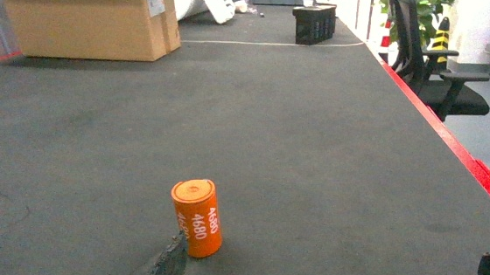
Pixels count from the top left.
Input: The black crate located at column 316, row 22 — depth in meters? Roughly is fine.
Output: 1.4 meters
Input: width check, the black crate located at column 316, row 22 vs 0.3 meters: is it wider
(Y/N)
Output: N
